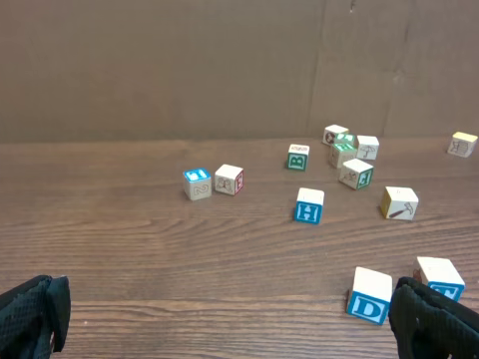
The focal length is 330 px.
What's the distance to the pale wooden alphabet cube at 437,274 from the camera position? approximately 279 millimeters
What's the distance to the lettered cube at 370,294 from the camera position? approximately 261 millimeters
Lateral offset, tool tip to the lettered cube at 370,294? right 124 millimeters
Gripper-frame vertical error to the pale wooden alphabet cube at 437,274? down 124 millimeters
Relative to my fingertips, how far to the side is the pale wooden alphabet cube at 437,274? right 191 millimeters
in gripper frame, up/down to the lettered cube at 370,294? down 126 millimeters
